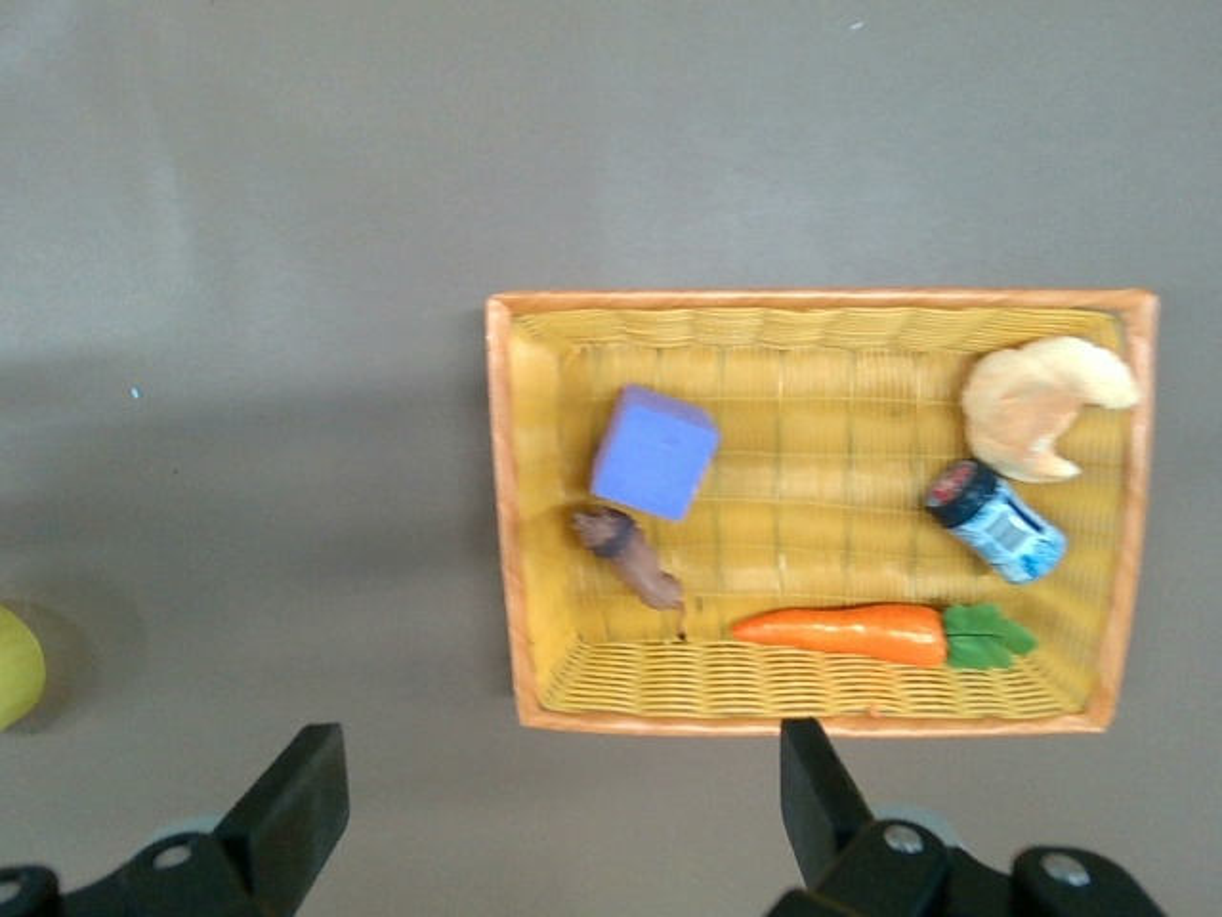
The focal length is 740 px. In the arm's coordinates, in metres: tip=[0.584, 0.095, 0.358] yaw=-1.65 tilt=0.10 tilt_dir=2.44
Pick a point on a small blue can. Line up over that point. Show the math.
Small blue can: at (978, 507)
Spot straight below the gripper: (621, 464)
Error right in the image ≈ 0.228 m
Error up in the image ≈ -0.035 m
Image right, in the arm's axes = (cos(yaw), sin(yaw)) = (cos(-1.65), sin(-1.65)) = (-0.079, -0.997)
Image up, in the arm's axes = (-sin(yaw), cos(yaw)) = (0.997, -0.079)
Move = error right · image right + error up · image up = 0.228 · (-0.079, -0.997) + (-0.035) · (0.997, -0.079) = (-0.053, -0.225) m
Goal = tip + move = (0.584, 0.095) + (-0.053, -0.225) = (0.531, -0.130) m
Length of the move = √((-0.053)² + (-0.225)²) = 0.231 m
Lined up already (within 0.02 m)? 0.231 ≥ 0.02, so no
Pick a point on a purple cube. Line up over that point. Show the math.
Purple cube: at (659, 444)
Spot straight below the gripper: (621, 464)
Error right in the image ≈ 0.024 m
Error up in the image ≈ 0.012 m
Image right, in the arm's axes = (cos(yaw), sin(yaw)) = (cos(-1.65), sin(-1.65)) = (-0.079, -0.997)
Image up, in the arm's axes = (-sin(yaw), cos(yaw)) = (0.997, -0.079)
Move = error right · image right + error up · image up = 0.024 · (-0.079, -0.997) + 0.012 · (0.997, -0.079) = (0.010, -0.025) m
Goal = tip + move = (0.584, 0.095) + (0.010, -0.025) = (0.594, 0.070) m
Length of the move = √(0.010² + (-0.025)²) = 0.027 m
Lined up already (within 0.02 m)? 0.027 ≥ 0.02, so no
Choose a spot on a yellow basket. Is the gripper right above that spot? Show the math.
Yellow basket: at (829, 386)
Spot straight below the gripper: (621, 464)
Error right in the image ≈ 0.139 m
Error up in the image ≈ 0.039 m
Image right, in the arm's axes = (cos(yaw), sin(yaw)) = (cos(-1.65), sin(-1.65)) = (-0.079, -0.997)
Image up, in the arm's axes = (-sin(yaw), cos(yaw)) = (0.997, -0.079)
Move = error right · image right + error up · image up = 0.139 · (-0.079, -0.997) + 0.039 · (0.997, -0.079) = (0.028, -0.142) m
Goal = tip + move = (0.584, 0.095) + (0.028, -0.142) = (0.612, -0.047) m
Length of the move = √(0.028² + (-0.142)²) = 0.145 m
Lined up (within 0.02 m)? 0.145 ≥ 0.02, so no
